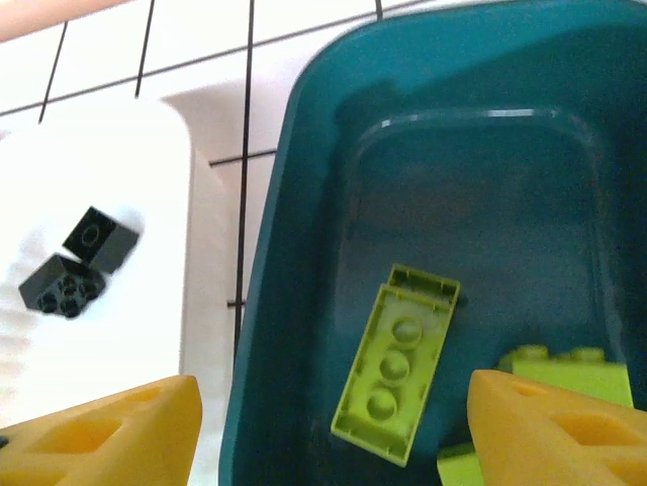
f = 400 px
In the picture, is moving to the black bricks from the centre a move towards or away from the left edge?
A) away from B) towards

B

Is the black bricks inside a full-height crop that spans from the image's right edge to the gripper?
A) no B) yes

A

